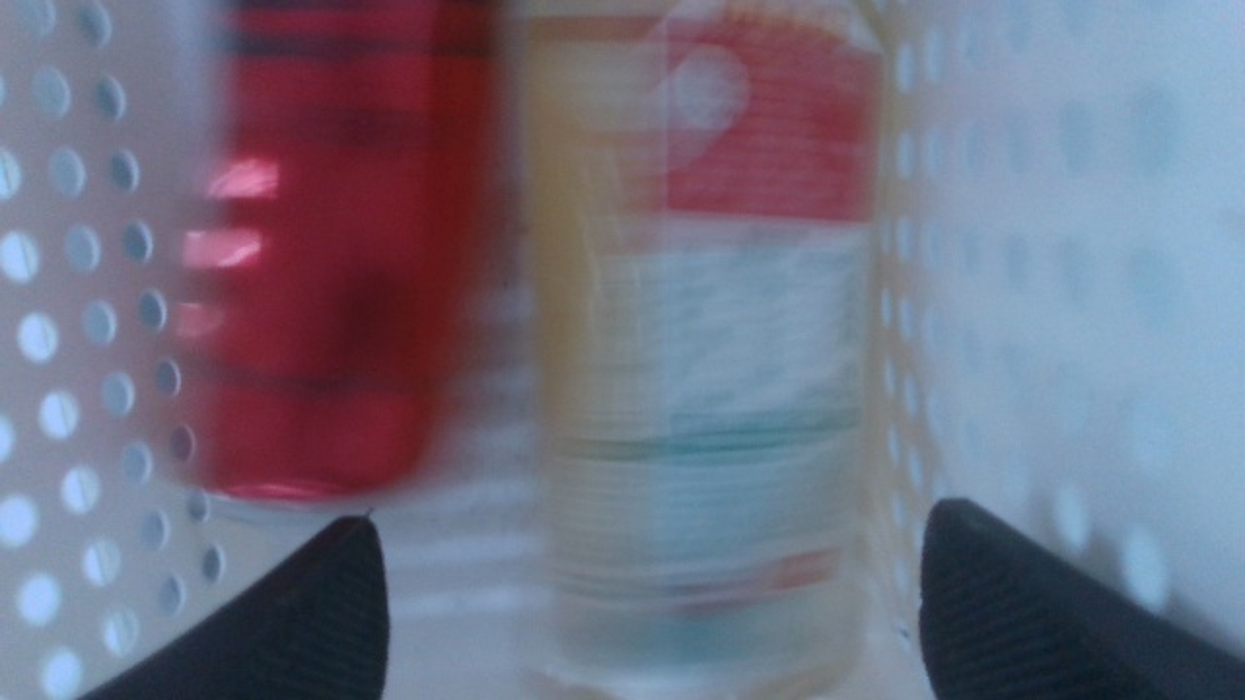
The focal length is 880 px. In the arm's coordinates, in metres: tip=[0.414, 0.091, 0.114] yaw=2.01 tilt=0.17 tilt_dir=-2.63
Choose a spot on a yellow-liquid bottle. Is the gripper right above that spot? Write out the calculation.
Yellow-liquid bottle: pixel (711, 333)
Where the gripper would land: (646, 427)
Gap right in the image: about 0.015 m
Gap up in the image: about 0.021 m
Image right, in the arm's axes = (cos(yaw), sin(yaw)) = (cos(2.01), sin(2.01)) = (-0.425, 0.905)
Image up, in the arm's axes = (-sin(yaw), cos(yaw)) = (-0.905, -0.425)
Move = gap right * image right + gap up * image up = 0.015 * (-0.425, 0.905) + 0.021 * (-0.905, -0.425) = (-0.025, 0.005) m
Target = tip + move = (0.414, 0.091) + (-0.025, 0.005) = (0.389, 0.096) m
Length of the move = sqrt((-0.025)^2 + 0.005^2) = 0.025 m
Lined up (within 0.02 m)? 0.025 >= 0.02, so no
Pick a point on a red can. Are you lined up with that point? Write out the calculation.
Red can: pixel (320, 253)
Where the gripper would land: (646, 427)
Gap right in the image: about -0.066 m
Gap up in the image: about 0.040 m
Image right, in the arm's axes = (cos(yaw), sin(yaw)) = (cos(2.01), sin(2.01)) = (-0.425, 0.905)
Image up, in the arm's axes = (-sin(yaw), cos(yaw)) = (-0.905, -0.425)
Move = gap right * image right + gap up * image up = -0.066 * (-0.425, 0.905) + 0.040 * (-0.905, -0.425) = (-0.008, -0.077) m
Target = tip + move = (0.414, 0.091) + (-0.008, -0.077) = (0.406, 0.014) m
Length of the move = sqrt((-0.008)^2 + (-0.077)^2) = 0.077 m
Lined up (within 0.02 m)? 0.077 >= 0.02, so no
